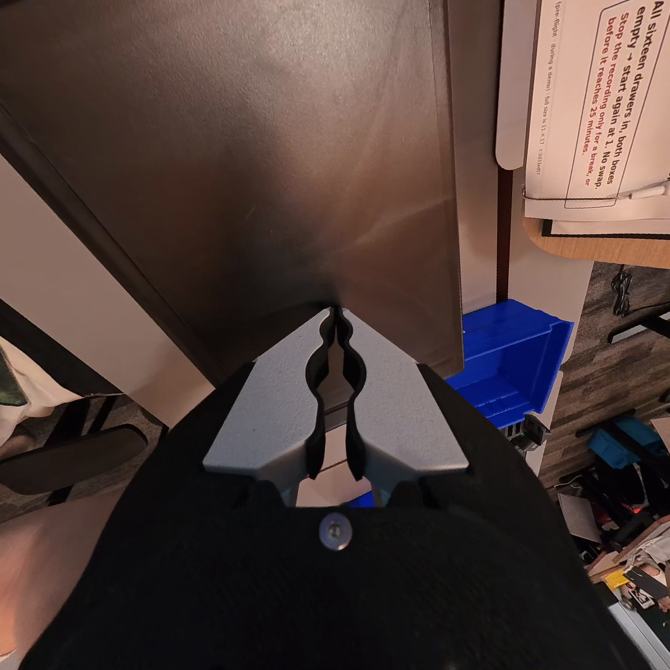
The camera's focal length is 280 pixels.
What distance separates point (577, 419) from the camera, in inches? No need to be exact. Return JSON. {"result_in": 98}
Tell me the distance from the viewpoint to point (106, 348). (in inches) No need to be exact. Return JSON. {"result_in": 14}
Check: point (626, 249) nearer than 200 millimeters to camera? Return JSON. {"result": false}
